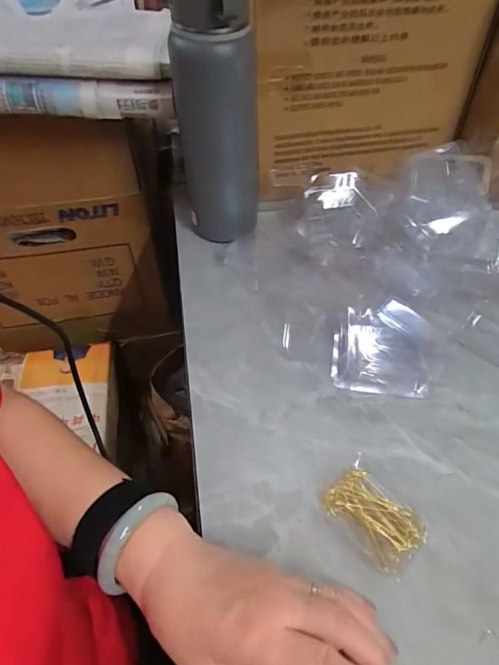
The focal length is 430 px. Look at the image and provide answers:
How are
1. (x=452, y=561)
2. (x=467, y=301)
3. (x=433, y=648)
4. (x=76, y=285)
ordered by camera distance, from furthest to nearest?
(x=76, y=285), (x=467, y=301), (x=452, y=561), (x=433, y=648)

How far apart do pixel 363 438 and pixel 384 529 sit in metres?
0.08

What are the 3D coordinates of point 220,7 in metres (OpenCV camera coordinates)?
(-0.023, -0.270, 0.358)

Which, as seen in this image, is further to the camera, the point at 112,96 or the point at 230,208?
the point at 230,208

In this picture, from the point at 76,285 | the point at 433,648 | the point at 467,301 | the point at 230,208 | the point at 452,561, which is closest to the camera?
the point at 433,648

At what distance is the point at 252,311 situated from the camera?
46.8 centimetres

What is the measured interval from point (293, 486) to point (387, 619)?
4.19 inches

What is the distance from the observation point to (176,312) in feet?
2.89

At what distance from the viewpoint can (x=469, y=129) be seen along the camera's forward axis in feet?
1.71

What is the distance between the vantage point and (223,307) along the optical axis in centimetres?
47.6

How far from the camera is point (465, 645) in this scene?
27.2 cm

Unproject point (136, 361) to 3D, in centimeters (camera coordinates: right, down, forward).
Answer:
(-22.8, 6.0, 89.9)

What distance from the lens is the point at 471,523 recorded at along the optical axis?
32.0 cm

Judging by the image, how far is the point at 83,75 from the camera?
1.482ft

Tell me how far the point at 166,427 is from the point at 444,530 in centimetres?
51.4

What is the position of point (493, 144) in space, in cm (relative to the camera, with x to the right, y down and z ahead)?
(30.3, -23.3, 51.3)

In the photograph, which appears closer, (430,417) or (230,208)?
(430,417)

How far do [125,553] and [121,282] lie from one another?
1.837ft

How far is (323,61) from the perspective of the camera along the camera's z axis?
1.541 feet

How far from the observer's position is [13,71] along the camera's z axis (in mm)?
445

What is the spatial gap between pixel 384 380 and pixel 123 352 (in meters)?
0.62

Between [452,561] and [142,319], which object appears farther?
[142,319]

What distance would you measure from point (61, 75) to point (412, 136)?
42.4cm
